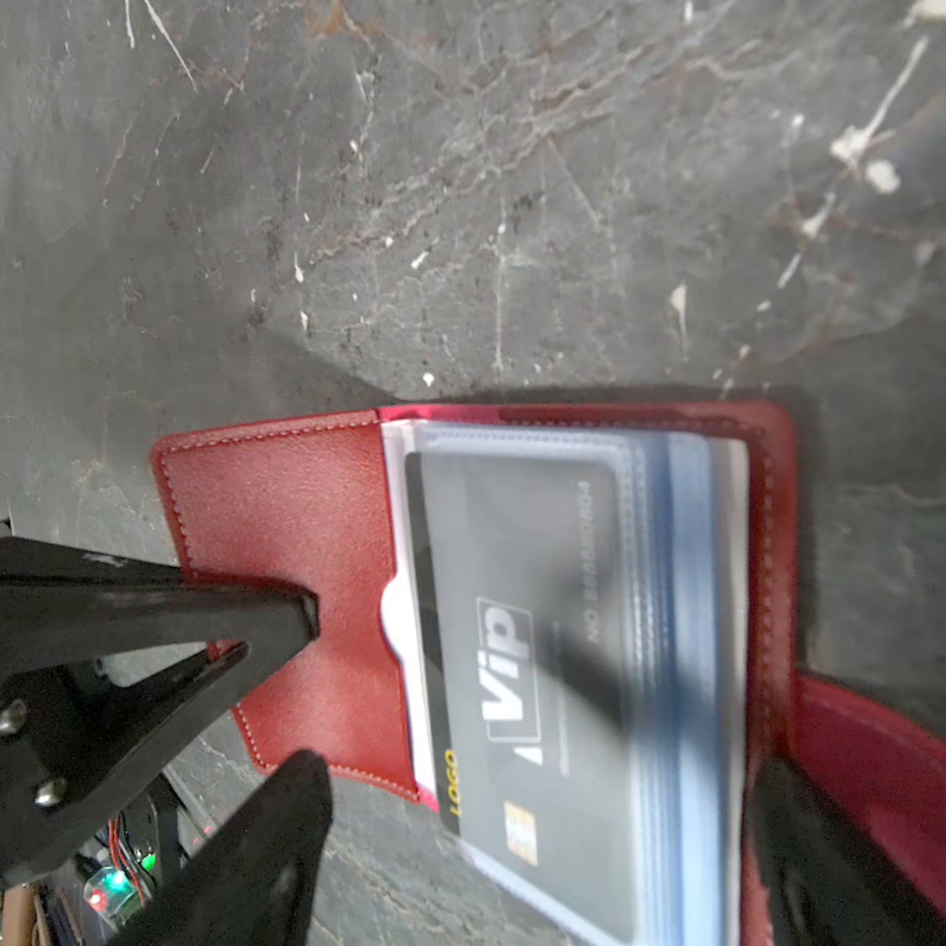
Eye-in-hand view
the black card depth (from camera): 4.3 in.
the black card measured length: 3.4 in.
